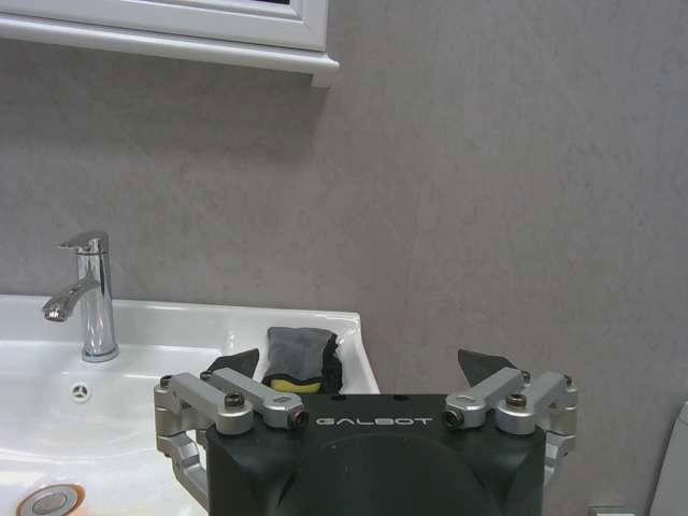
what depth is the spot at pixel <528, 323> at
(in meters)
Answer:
That's 0.778 m.
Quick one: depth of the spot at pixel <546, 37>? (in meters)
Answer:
I'd estimate 0.667 m.
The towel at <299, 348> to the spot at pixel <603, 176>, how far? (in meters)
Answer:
About 0.603 m apart.
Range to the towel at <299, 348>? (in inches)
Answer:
Roughly 23.6 in from the viewpoint.
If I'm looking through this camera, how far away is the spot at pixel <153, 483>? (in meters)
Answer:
It's about 0.541 m away.
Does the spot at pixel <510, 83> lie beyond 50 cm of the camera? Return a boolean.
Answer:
true
